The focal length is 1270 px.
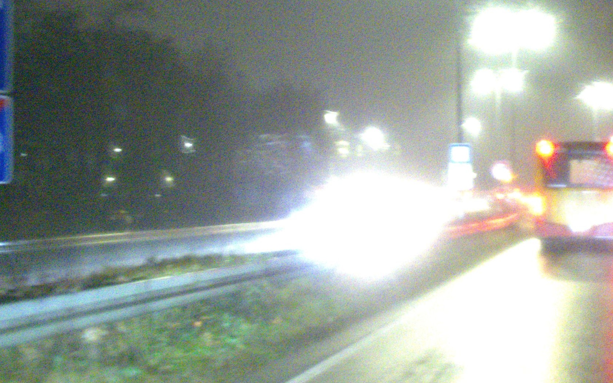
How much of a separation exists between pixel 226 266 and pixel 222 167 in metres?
48.6

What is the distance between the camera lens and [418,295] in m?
18.8

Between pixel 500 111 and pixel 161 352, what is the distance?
27.3m

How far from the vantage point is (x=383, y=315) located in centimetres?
1577

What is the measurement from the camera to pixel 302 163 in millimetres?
62503

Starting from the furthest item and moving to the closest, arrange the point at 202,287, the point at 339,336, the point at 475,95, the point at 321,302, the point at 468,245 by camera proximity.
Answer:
the point at 475,95, the point at 468,245, the point at 321,302, the point at 339,336, the point at 202,287

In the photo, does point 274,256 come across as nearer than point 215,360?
No

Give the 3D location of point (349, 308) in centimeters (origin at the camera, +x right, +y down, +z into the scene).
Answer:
(54, 148, 1618)

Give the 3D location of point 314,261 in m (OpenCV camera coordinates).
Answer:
(0.11, 0.92, 16.67)

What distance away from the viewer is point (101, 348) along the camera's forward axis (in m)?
10.6

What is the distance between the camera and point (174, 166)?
882 cm

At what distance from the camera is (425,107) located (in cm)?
3728

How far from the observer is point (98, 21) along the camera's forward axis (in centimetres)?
877

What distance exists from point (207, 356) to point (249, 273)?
220 cm

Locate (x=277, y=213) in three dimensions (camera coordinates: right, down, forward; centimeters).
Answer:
(-143, 107, 6219)

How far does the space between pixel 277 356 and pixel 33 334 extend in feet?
11.0

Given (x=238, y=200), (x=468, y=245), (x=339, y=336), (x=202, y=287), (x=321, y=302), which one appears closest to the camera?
(x=202, y=287)

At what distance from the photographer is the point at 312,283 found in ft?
60.6

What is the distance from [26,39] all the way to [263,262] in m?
4.47

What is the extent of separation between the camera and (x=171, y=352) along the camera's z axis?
11.2 meters

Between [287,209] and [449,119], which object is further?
[287,209]

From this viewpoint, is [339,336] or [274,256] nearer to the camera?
[339,336]

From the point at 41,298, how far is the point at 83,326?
1.23 feet
